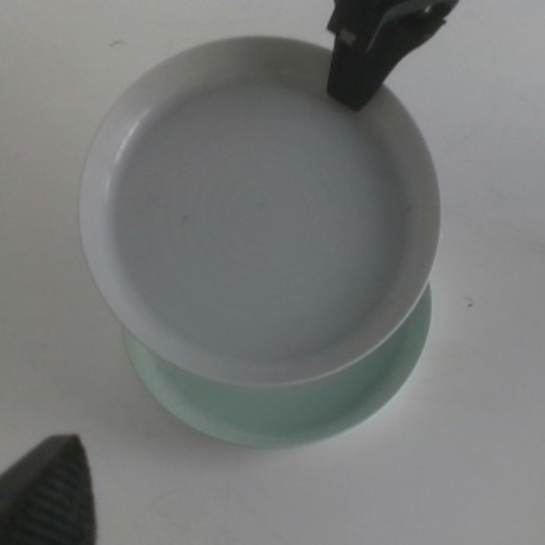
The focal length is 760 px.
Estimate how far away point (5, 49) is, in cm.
63.1
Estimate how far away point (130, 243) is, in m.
0.390
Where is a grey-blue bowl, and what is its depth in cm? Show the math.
Location: (260, 210)
Opposite edges: (80, 211), (439, 211)
Size in pixels = 439 − 80 = 359 px
Actual size ≈ 17.8 cm
Distance = focal length × actual size / size in pixels = 760 × 17.8 / 359 = 37.7 cm
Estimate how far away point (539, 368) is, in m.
0.460
